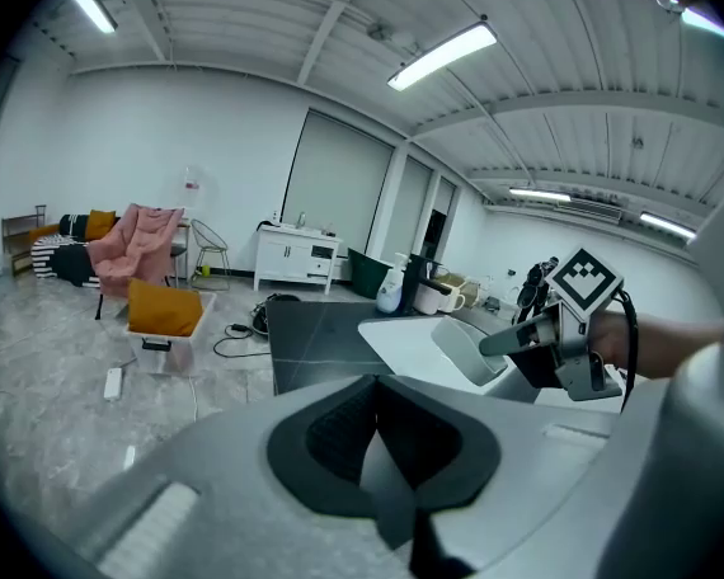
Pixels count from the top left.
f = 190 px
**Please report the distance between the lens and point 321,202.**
Its depth is about 2.79 m.

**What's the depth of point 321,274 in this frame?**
2.56 m from the camera.

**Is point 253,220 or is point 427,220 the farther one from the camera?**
Farther: point 427,220

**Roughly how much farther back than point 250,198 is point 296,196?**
Just about 0.37 m.

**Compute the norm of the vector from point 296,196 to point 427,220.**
It's about 2.57 m.

